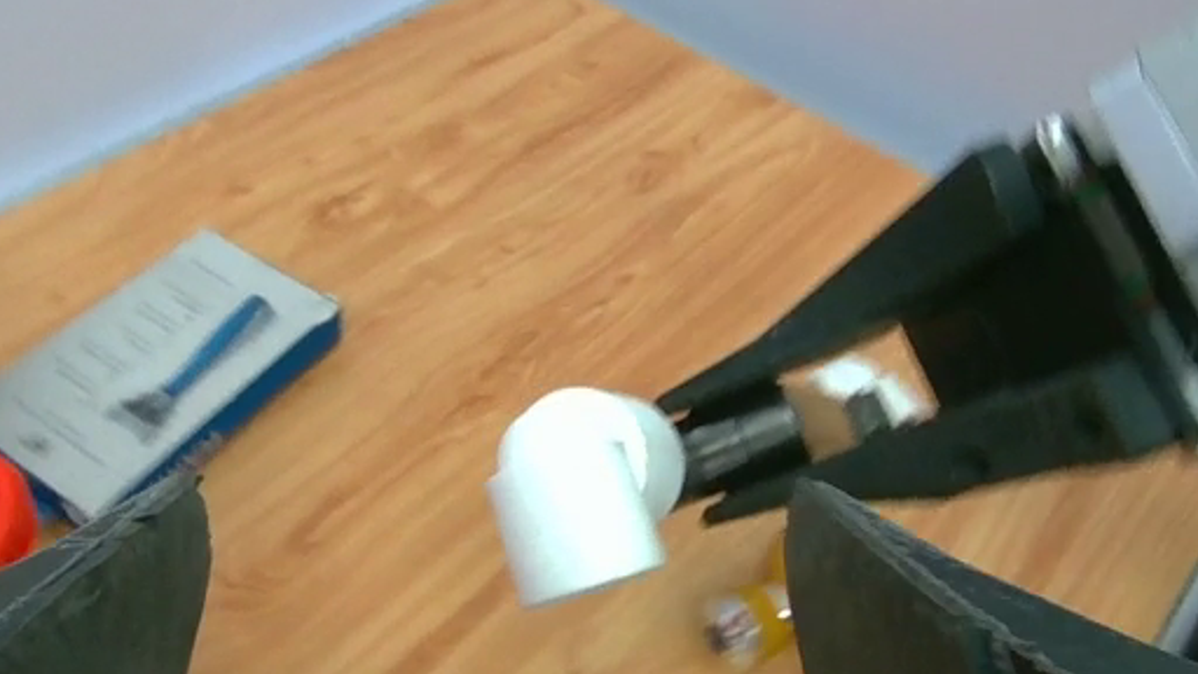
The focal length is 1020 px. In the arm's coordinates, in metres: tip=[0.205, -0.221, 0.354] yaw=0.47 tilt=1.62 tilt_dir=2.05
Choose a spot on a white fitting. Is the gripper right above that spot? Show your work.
White fitting: at (586, 485)
Spot straight below the gripper: below the picture
Gap right in the picture ≈ 0.020 m
Gap up in the picture ≈ 0.041 m
Picture right, in the arm's axes = (cos(yaw), sin(yaw)) = (cos(0.47), sin(0.47)) = (0.892, 0.453)
Picture up, in the arm's axes = (-sin(yaw), cos(yaw)) = (-0.453, 0.892)
Move = gap right × picture right + gap up × picture up = 0.020 × (0.892, 0.453) + 0.041 × (-0.453, 0.892) = (-0.001, 0.046) m
Target = tip + move = (0.205, -0.221) + (-0.001, 0.046) = (0.204, -0.175) m
Length of the move = √((-0.001)² + 0.046²) = 0.046 m
Lined up (within 0.02 m)? 0.046 ≥ 0.02, so no
